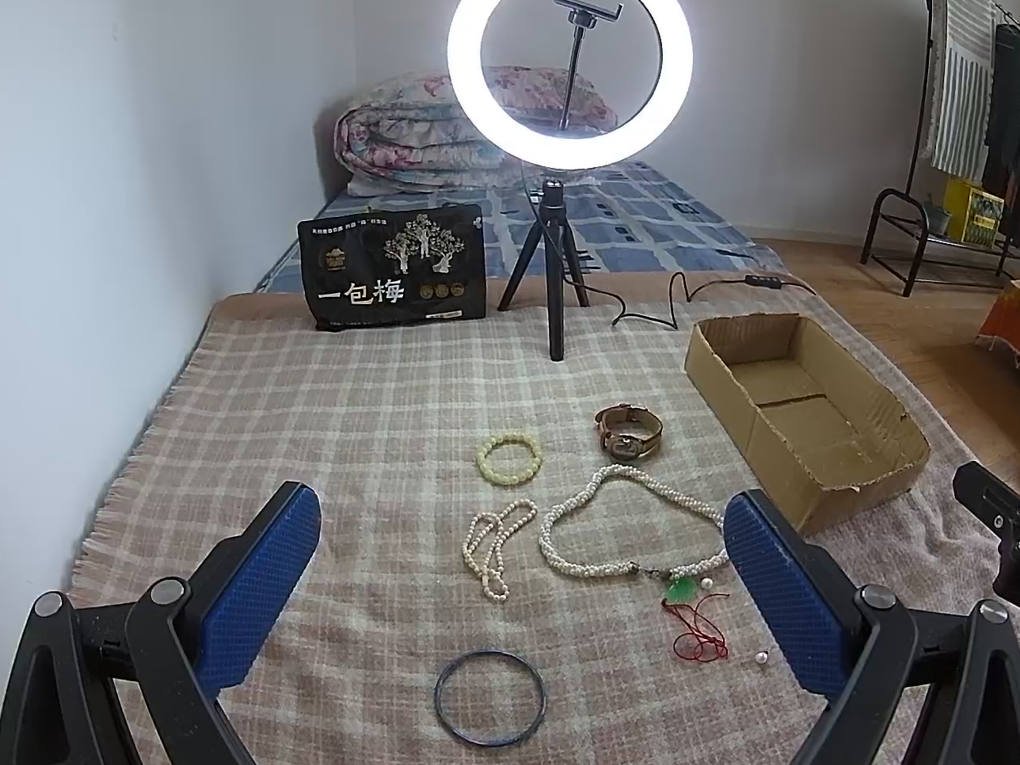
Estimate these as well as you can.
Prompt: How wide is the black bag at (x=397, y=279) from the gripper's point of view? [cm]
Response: Around 14.7 cm.

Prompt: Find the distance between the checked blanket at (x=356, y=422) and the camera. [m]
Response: Around 0.464 m.

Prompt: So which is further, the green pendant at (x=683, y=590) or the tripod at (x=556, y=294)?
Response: The tripod.

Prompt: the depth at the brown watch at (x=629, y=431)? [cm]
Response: Around 46.0 cm.

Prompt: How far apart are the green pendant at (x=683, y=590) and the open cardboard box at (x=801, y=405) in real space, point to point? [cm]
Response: Around 27.9 cm.

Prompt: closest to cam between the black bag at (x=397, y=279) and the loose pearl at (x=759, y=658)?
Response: The loose pearl.

